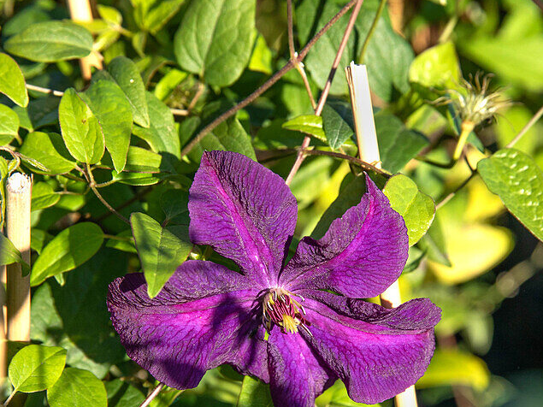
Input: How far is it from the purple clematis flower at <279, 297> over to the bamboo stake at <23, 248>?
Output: 8.9 cm
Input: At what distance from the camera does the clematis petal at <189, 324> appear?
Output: 29.4 cm
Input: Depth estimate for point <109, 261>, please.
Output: 33.9 cm
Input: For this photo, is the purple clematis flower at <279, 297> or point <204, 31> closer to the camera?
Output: the purple clematis flower at <279, 297>
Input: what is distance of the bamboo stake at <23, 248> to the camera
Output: 29.0 cm
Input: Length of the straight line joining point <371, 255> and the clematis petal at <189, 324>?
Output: 6.7 cm
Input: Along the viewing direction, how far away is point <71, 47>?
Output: 33.7 cm
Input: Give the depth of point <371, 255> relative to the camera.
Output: 29.2 cm
